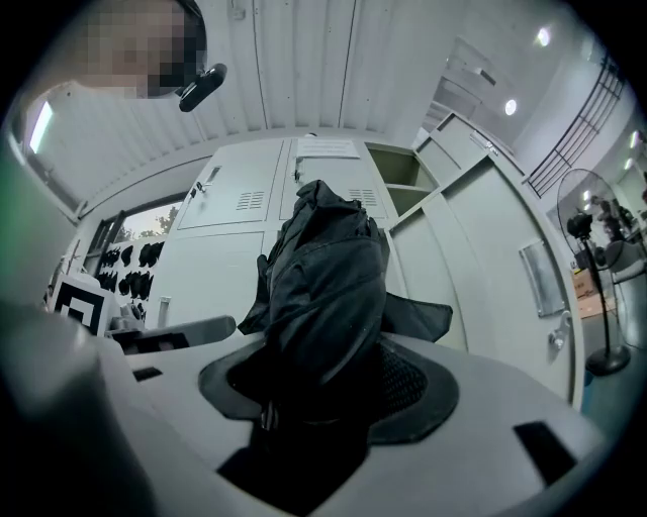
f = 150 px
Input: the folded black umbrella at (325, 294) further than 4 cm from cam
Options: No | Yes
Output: Yes
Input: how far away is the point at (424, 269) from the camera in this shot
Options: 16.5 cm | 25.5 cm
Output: 25.5 cm
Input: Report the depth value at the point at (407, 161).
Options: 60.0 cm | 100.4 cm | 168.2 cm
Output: 60.0 cm
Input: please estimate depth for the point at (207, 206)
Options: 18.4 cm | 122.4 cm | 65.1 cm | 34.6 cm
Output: 34.6 cm
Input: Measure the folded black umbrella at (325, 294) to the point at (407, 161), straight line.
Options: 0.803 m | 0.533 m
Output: 0.803 m
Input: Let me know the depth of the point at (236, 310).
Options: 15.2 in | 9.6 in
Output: 9.6 in
